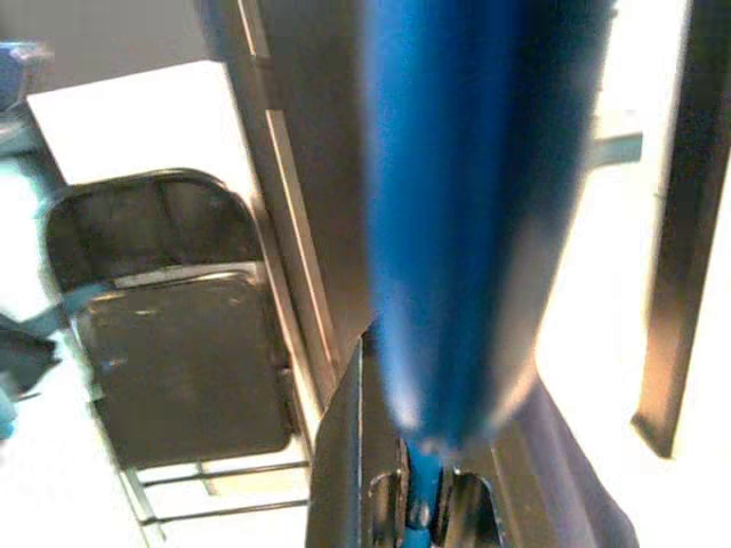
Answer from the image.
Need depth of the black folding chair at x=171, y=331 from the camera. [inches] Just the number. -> 33.5
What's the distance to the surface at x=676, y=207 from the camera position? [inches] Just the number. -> 34.8
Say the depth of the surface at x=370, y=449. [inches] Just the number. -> 2.8
